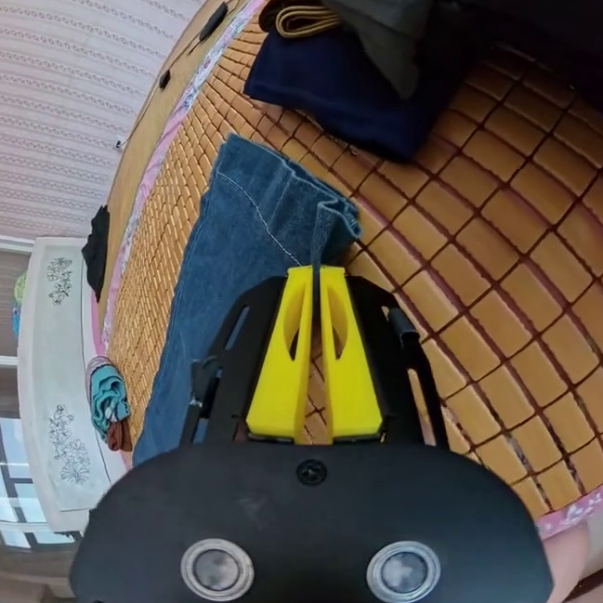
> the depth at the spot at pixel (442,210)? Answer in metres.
0.157 m.
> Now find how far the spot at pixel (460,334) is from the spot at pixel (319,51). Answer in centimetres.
25.5 cm.
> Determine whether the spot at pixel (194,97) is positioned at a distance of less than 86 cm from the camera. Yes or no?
Yes.
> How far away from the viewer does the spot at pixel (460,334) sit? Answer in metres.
0.152 m.
